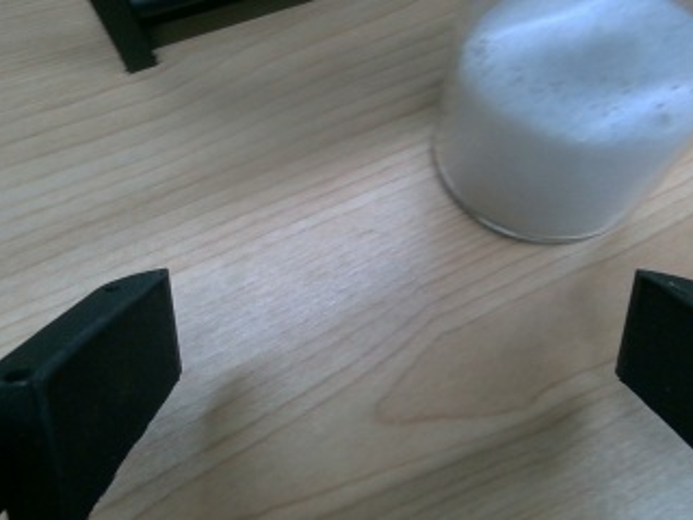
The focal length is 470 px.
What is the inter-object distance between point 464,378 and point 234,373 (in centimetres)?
4.4

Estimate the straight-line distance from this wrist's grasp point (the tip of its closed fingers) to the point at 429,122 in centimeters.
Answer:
4.3

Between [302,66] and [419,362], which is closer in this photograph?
[419,362]

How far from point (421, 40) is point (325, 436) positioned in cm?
10.4

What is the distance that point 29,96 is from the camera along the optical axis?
0.393ft

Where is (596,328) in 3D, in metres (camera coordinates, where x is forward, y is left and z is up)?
(0.094, -0.050, -0.014)

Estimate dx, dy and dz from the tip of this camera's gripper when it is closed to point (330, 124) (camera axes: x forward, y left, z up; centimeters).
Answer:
(0.2, 1.4, 4.1)

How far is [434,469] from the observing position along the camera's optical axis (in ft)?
0.28

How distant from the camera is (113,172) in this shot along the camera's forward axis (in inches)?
4.34

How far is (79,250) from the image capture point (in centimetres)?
10.2

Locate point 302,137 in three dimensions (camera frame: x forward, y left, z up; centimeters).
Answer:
(11.4, 1.1, 3.0)

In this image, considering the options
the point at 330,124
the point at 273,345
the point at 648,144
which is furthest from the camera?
the point at 330,124

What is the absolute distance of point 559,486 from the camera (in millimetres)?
83

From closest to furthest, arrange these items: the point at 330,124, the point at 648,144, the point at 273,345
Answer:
the point at 648,144 < the point at 273,345 < the point at 330,124

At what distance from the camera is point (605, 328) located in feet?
0.31

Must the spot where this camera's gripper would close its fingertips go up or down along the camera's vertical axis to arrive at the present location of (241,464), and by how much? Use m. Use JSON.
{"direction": "down", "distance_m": 0.029}

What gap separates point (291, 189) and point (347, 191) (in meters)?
0.01

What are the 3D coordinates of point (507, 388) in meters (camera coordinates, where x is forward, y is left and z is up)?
(0.089, -0.031, -0.025)

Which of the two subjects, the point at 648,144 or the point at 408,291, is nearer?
the point at 648,144

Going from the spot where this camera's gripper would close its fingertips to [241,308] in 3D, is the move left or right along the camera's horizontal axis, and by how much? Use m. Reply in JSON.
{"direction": "left", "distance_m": 0.032}

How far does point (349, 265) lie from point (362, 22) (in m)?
0.07

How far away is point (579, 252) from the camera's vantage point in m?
0.10

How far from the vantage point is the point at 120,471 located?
84mm

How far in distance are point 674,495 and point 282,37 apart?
5.32 inches

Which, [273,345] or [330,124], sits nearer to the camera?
[273,345]

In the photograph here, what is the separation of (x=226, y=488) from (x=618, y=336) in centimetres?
8.0

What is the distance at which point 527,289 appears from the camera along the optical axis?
0.321 feet
